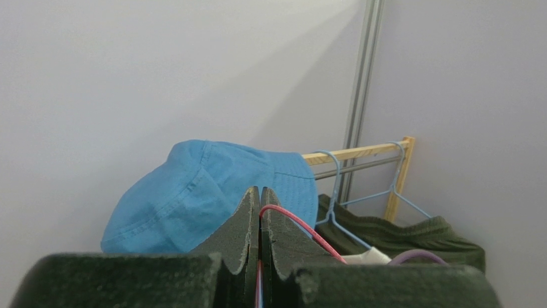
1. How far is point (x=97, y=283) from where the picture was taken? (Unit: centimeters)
3.0cm
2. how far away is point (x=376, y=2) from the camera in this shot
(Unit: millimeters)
769mm
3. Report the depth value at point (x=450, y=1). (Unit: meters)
0.692m
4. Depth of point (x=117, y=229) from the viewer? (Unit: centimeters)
27.1cm
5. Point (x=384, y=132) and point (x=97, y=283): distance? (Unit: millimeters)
830mm
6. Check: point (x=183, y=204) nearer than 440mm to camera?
yes
